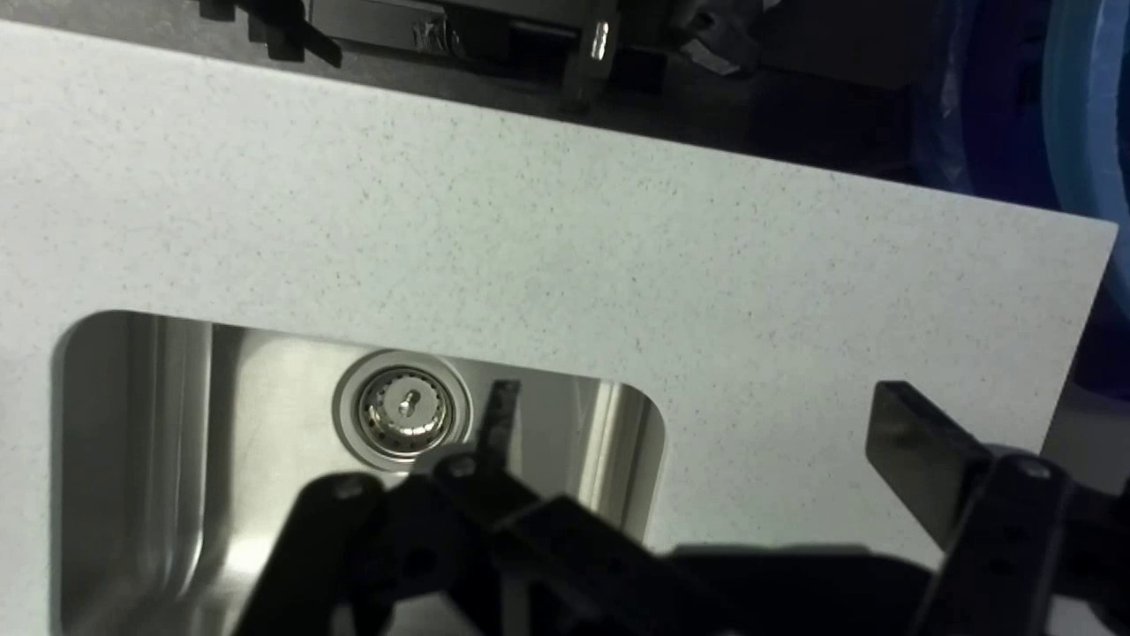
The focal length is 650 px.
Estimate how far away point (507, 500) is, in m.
0.106
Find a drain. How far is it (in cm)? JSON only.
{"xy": [402, 405], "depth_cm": 59.8}
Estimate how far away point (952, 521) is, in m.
0.129
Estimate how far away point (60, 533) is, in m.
0.427
